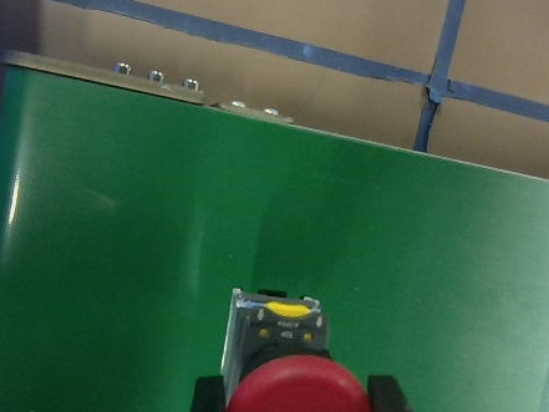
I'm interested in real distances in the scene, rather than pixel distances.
dist the spot at pixel [459, 133] to the spot at pixel [350, 310] = 0.14 m
depth at the spot at pixel [115, 408] = 0.24 m
closer one (the spot at pixel [339, 289], the spot at pixel [459, 133]) = the spot at pixel [339, 289]
line length the spot at pixel [494, 367] to the spot at pixel [106, 30] = 0.25 m
lens-to-spot at pixel [106, 30] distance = 0.29 m
the spot at pixel [350, 310] z distance from camera = 0.26 m
farther target (the spot at pixel [494, 367], the spot at pixel [381, 102]) = the spot at pixel [381, 102]
